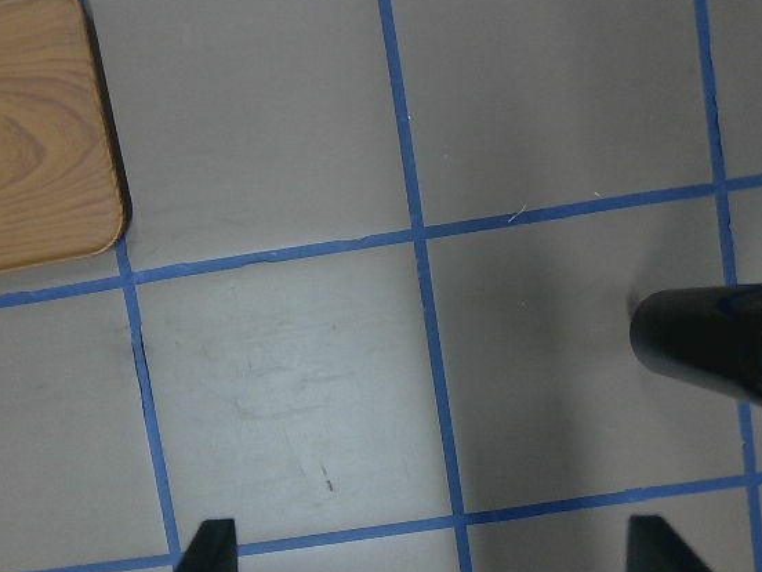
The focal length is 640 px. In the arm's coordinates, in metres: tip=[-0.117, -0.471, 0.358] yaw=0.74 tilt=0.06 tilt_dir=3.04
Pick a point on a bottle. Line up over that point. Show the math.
Bottle: at (740, 341)
Spot straight below the gripper: (410, 343)
Error right in the picture ≈ 0.177 m
Error up in the picture ≈ 0.021 m
Picture right, in the arm's axes = (cos(yaw), sin(yaw)) = (cos(0.74), sin(0.74)) = (0.738, 0.674)
Picture up, in the arm's axes = (-sin(yaw), cos(yaw)) = (-0.674, 0.738)
Move = error right × picture right + error up × picture up = 0.177 × (0.738, 0.674) + 0.021 × (-0.674, 0.738) = (0.116, 0.135) m
Target = tip + move = (-0.117, -0.471) + (0.116, 0.135) = (-0.001, -0.336) m
Length of the move = √(0.116² + 0.135²) = 0.178 m
Lined up before moving (within 0.02 m)? 0.178 ≥ 0.02, so no
